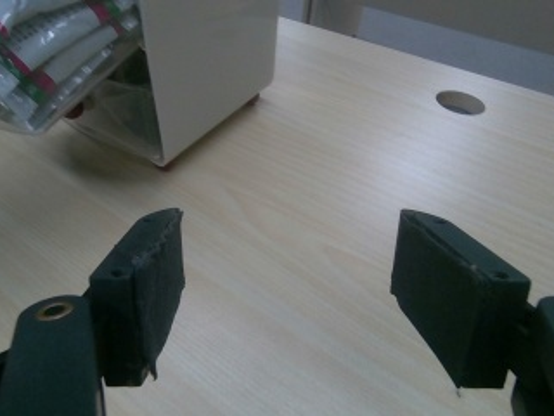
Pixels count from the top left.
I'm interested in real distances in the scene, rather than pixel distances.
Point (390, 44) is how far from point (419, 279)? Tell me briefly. The Euclidean distance from point (419, 279) to point (390, 44) measures 2201 mm.
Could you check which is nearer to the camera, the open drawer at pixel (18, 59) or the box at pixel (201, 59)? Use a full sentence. Between the open drawer at pixel (18, 59) and the box at pixel (201, 59), the one that comes first in depth is the open drawer.
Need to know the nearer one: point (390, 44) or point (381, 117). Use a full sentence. Of point (390, 44) and point (381, 117), the one in front from the camera's view is point (381, 117).
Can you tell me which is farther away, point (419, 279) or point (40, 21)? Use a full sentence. Between point (419, 279) and point (40, 21), the object deeper in the scene is point (40, 21).
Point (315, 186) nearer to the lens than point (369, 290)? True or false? False.
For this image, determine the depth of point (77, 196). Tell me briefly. The camera is separated from point (77, 196) by 264 mm.
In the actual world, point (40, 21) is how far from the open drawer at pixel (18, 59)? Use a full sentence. Point (40, 21) and the open drawer at pixel (18, 59) are 20 mm apart.
